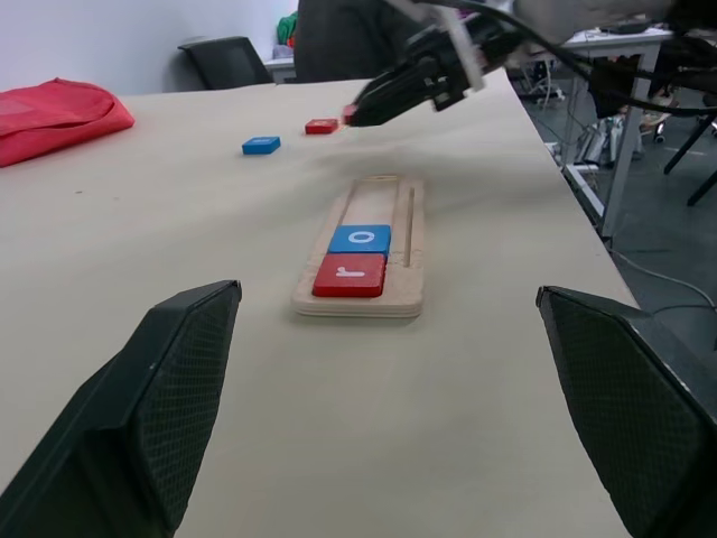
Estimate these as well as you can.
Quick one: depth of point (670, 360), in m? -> ~0.064 metres.
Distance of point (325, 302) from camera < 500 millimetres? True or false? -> True.
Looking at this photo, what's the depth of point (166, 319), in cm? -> ~7.3 centimetres.
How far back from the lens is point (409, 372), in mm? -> ~162 millimetres.
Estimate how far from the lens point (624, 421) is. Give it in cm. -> ~7.0 centimetres.
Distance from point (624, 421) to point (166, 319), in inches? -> ~3.0 inches.
